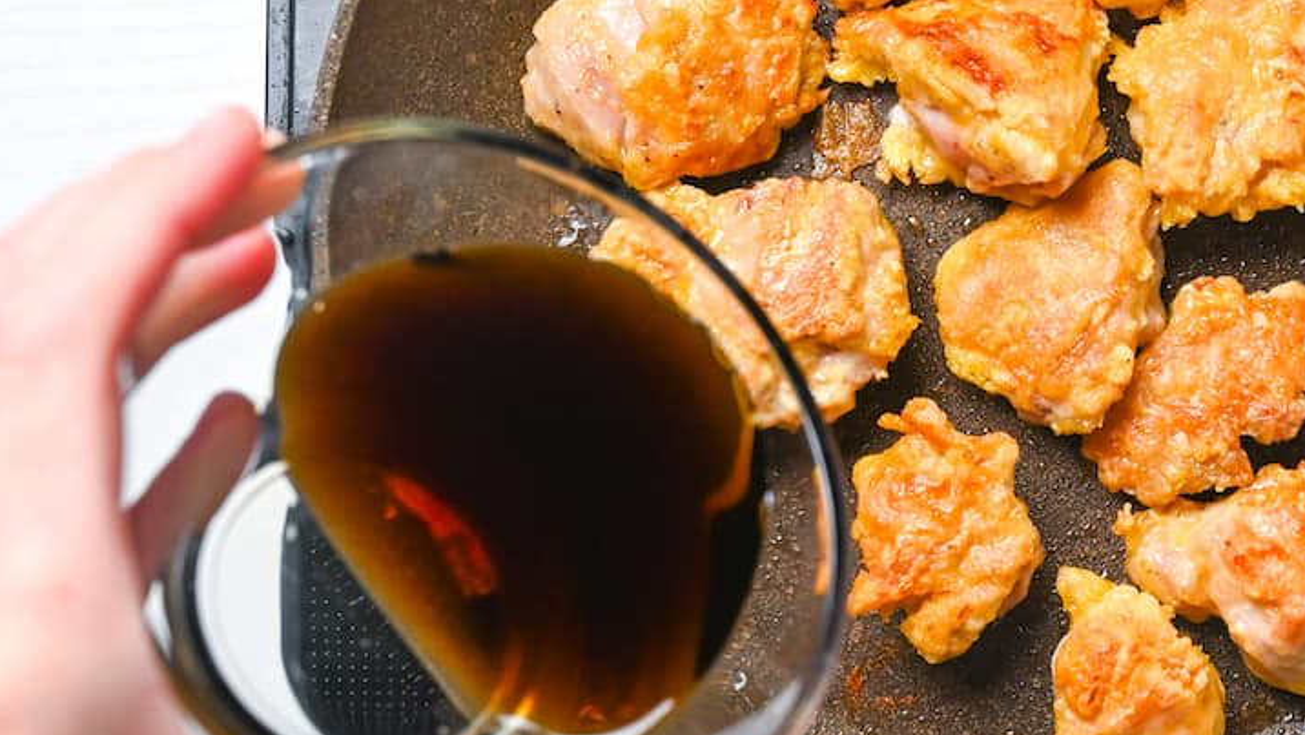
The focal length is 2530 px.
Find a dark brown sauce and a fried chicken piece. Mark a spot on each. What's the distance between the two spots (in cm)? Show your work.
Dark brown sauce: pixel (527, 475), depth ≈ 36.0 cm
Fried chicken piece: pixel (788, 279), depth ≈ 44.8 cm
Offset across the image ≈ 4.0 cm
Depth offset = 44.8 - 36.0 = 8.8 cm
Distance = √(offset across the image² + depth offset²) = √(4.0² + 8.8²) = 9.7 cm
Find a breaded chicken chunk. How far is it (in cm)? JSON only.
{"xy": [1289, 573], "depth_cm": 44.5}
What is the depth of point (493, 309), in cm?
36.2
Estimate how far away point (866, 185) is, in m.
0.47
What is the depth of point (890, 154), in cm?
46.4
